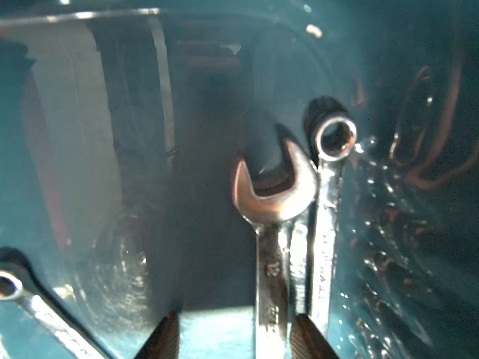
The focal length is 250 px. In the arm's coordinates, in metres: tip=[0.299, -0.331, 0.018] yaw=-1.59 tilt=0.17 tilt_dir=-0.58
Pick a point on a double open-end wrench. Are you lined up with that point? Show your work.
Double open-end wrench: at (271, 212)
Spot straight below the gripper: (235, 319)
Offset right in the picture ≈ 0.012 m
Offset up in the picture ≈ 0.045 m
Picture right, in the arm's axes = (cos(yaw), sin(yaw)) = (cos(-1.59), sin(-1.59)) = (-0.019, -1.000)
Picture up, in the arm's axes = (-sin(yaw), cos(yaw)) = (1.000, -0.019)
Move = offset right * picture right + offset up * picture up = 0.012 * (-0.019, -1.000) + 0.045 * (1.000, -0.019) = (0.045, -0.013) m
Goal = tip + move = (0.299, -0.331) + (0.045, -0.013) = (0.344, -0.344) m
Distance to move = sqrt(0.045^2 + (-0.013)^2) = 0.047 m
Lined up (within 0.02 m)? 0.047 >= 0.02, so no
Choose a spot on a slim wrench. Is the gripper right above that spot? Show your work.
Slim wrench: at (334, 145)
Spot straight below the gripper: (235, 319)
Offset right in the picture ≈ 0.031 m
Offset up in the picture ≈ 0.066 m
Picture right, in the arm's axes = (cos(yaw), sin(yaw)) = (cos(-1.59), sin(-1.59)) = (-0.019, -1.000)
Picture up, in the arm's axes = (-sin(yaw), cos(yaw)) = (1.000, -0.019)
Move = offset right * picture right + offset up * picture up = 0.031 * (-0.019, -1.000) + 0.066 * (1.000, -0.019) = (0.065, -0.032) m
Goal = tip + move = (0.299, -0.331) + (0.065, -0.032) = (0.364, -0.363) m
Distance to move = sqrt(0.065^2 + (-0.032)^2) = 0.072 m
Lined up (within 0.02 m)? 0.072 >= 0.02, so no
